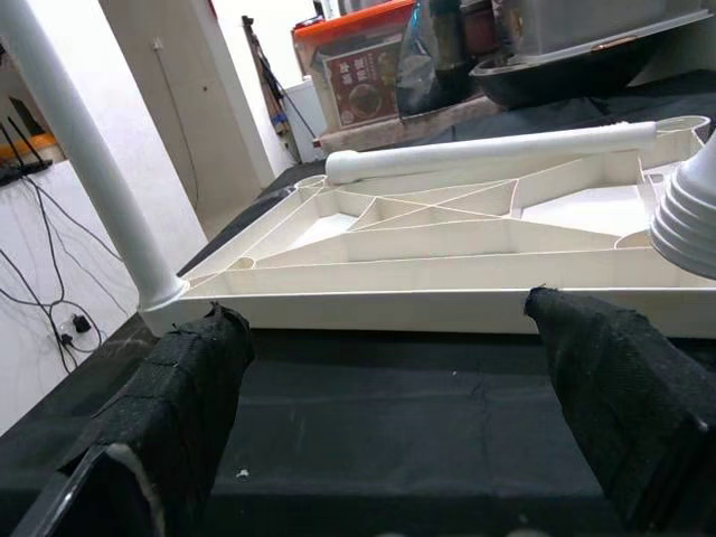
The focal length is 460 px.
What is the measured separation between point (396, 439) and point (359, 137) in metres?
1.068

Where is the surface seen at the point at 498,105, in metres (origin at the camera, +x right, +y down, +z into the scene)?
(0.311, -0.378, 1.041)

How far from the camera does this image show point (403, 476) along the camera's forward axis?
23.1cm

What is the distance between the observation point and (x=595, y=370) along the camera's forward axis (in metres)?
0.079

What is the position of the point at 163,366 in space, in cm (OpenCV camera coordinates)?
(-3.3, 1.6, 7.4)

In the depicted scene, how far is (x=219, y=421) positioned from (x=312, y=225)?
0.493 metres

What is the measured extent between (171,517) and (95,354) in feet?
1.457

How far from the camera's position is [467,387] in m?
0.273

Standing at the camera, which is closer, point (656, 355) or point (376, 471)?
point (656, 355)

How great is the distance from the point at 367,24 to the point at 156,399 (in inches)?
48.65

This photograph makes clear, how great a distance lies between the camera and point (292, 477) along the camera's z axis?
248 millimetres

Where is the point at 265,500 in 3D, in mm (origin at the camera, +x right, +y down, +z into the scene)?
(-51, 122, 240)

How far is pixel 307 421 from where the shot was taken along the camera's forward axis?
283mm

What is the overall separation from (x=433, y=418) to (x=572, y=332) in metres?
0.186

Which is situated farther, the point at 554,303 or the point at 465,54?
the point at 465,54

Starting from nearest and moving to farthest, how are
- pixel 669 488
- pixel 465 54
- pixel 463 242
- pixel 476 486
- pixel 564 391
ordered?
pixel 669 488, pixel 564 391, pixel 476 486, pixel 463 242, pixel 465 54

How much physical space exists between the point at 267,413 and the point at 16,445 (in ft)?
0.683

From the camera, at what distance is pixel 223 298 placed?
39.1 cm

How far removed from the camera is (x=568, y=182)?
0.448 meters

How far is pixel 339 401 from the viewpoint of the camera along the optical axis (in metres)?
0.291

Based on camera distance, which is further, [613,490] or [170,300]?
[170,300]

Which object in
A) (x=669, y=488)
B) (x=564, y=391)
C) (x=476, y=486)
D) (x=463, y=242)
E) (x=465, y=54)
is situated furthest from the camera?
(x=465, y=54)

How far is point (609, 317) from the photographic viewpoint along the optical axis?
7.9 centimetres
